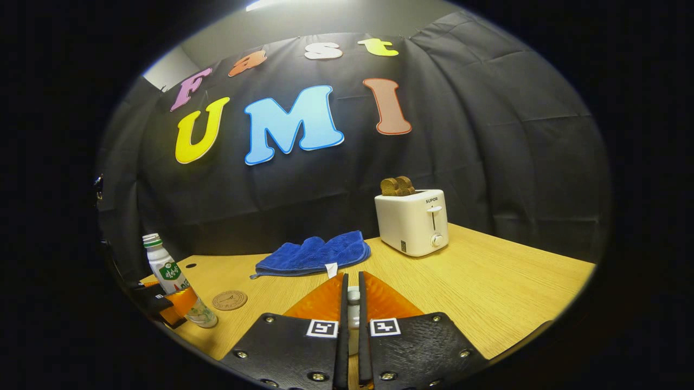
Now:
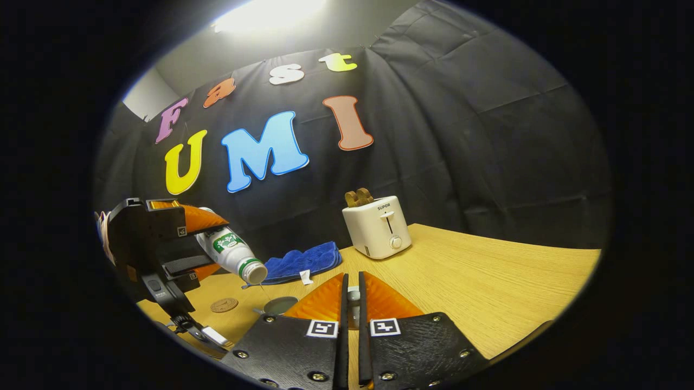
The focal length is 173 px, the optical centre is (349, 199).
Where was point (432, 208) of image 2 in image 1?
[462, 208]
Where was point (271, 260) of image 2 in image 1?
[286, 246]
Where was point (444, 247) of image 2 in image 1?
[483, 249]
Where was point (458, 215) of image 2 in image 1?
[487, 218]
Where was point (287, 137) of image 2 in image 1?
[321, 112]
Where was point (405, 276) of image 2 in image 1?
[449, 277]
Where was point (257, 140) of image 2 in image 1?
[286, 110]
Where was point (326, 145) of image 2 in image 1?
[362, 125]
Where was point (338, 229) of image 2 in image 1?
[367, 219]
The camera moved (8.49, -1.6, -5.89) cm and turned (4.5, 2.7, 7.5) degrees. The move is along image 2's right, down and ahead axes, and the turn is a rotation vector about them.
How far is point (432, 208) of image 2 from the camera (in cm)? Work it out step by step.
Match in image 1: (462, 208)
Lens distortion: too large to triangulate
Estimated depth ≈ 68.3 cm
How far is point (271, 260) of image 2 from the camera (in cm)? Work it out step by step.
Match in image 1: (286, 246)
Lens distortion: too large to triangulate
Estimated depth ≈ 57.1 cm
